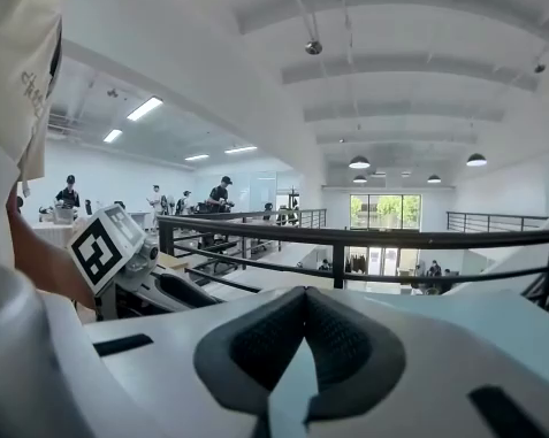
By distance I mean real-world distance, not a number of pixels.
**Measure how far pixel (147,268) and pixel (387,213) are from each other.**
about 6.26 m

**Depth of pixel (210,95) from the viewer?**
about 1.67 m

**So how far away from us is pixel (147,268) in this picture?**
about 0.21 m

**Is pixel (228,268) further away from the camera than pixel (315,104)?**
no

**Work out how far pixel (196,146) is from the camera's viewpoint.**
about 5.76 m

